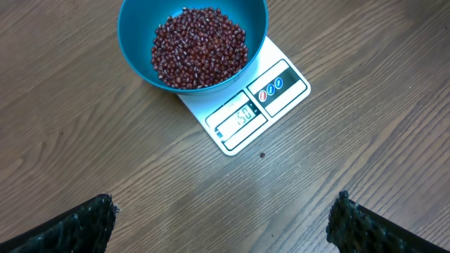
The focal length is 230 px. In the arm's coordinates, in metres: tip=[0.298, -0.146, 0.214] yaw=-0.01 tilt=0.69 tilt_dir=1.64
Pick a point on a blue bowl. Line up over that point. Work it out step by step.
Blue bowl: pixel (144, 13)
Where the gripper would land: (235, 188)
Error right in the image ~ -0.114 m
Error up in the image ~ 0.216 m
Image right, in the arm's axes = (cos(yaw), sin(yaw)) = (cos(-0.01), sin(-0.01)) = (1.000, -0.010)
Image up, in the arm's axes = (-sin(yaw), cos(yaw)) = (0.010, 1.000)
Move = error right * image right + error up * image up = -0.114 * (1.000, -0.010) + 0.216 * (0.010, 1.000) = (-0.112, 0.217) m
Goal = tip + move = (0.298, -0.146) + (-0.112, 0.217) = (0.186, 0.071) m
Distance to move = sqrt((-0.112)**2 + 0.217**2) = 0.244 m
Lined up before moving (within 0.02 m)? 0.244 >= 0.02, so no
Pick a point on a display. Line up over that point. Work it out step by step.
Display: pixel (242, 116)
Where the gripper would land: (235, 188)
Error right in the image ~ 0.011 m
Error up in the image ~ 0.096 m
Image right, in the arm's axes = (cos(yaw), sin(yaw)) = (cos(-0.01), sin(-0.01)) = (1.000, -0.010)
Image up, in the arm's axes = (-sin(yaw), cos(yaw)) = (0.010, 1.000)
Move = error right * image right + error up * image up = 0.011 * (1.000, -0.010) + 0.096 * (0.010, 1.000) = (0.012, 0.096) m
Goal = tip + move = (0.298, -0.146) + (0.012, 0.096) = (0.310, -0.050) m
Distance to move = sqrt(0.012**2 + 0.096**2) = 0.097 m
Lined up before moving (within 0.02 m)? 0.097 >= 0.02, so no
